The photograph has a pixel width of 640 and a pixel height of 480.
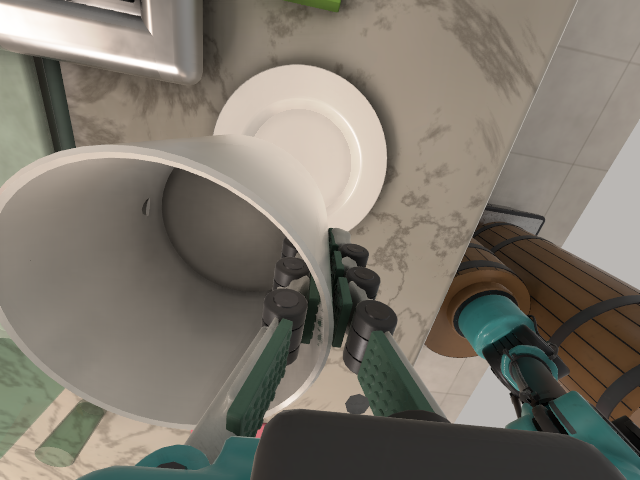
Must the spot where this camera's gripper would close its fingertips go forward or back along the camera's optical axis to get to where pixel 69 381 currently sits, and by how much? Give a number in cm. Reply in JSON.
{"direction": "back", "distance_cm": 4.9}

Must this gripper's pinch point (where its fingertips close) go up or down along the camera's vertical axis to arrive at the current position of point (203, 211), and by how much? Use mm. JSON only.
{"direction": "up", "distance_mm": 27}

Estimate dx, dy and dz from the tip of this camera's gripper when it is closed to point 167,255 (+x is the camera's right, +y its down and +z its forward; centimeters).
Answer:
(-9.7, 0.1, 1.9)

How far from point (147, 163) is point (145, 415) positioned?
10.6cm

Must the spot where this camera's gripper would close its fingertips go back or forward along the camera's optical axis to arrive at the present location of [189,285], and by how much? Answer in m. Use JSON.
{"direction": "forward", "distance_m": 0.022}

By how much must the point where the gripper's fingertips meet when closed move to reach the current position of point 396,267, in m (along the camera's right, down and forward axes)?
(0.141, 0.042, 0.350)

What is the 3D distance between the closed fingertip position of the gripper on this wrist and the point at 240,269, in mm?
65

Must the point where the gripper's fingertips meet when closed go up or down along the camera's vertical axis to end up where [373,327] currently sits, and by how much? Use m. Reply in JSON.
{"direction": "down", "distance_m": 0.019}

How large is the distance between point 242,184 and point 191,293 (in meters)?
0.127

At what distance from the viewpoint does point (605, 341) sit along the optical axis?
0.716 metres

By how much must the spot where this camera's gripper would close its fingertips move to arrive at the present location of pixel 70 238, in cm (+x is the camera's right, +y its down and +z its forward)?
(-9.9, -1.0, -4.4)

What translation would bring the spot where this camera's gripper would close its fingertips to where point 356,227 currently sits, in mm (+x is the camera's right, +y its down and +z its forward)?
(62, -31, 315)

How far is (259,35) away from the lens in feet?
1.147

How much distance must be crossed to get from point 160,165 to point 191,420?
118 mm

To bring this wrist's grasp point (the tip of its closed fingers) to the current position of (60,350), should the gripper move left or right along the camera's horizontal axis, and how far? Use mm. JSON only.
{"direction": "left", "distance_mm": 100}

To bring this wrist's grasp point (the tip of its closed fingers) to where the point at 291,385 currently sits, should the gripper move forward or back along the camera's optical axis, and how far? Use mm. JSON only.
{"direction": "back", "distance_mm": 45}

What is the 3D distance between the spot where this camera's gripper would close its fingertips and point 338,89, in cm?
29.9

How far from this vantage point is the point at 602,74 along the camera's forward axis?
1226 mm

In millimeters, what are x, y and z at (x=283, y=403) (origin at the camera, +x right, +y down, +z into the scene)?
(-14, 62, 101)

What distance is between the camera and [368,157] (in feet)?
1.310
